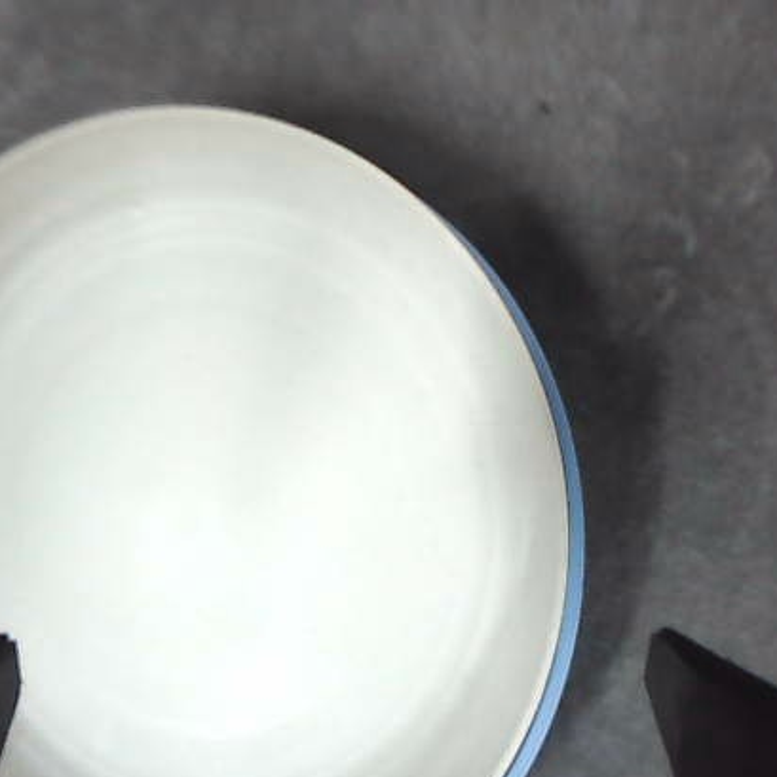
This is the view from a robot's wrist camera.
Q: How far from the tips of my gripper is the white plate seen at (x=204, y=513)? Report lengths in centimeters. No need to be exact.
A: 12
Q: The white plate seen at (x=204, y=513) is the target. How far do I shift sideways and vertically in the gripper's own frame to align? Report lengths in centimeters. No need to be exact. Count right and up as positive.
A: -4, -3
